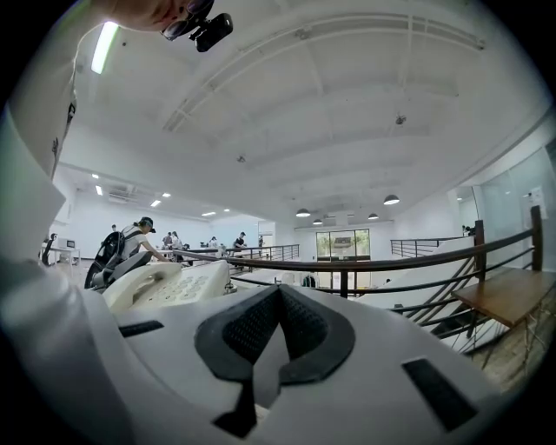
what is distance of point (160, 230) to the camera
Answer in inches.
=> Roughly 225.3 inches
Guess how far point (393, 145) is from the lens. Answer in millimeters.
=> Roughly 2749 millimeters
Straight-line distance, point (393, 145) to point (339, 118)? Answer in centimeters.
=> Roughly 199.9 centimeters
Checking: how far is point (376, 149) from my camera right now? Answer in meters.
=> Roughly 3.072 meters
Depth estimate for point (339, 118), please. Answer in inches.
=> Roughly 91.3 inches
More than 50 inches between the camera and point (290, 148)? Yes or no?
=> Yes
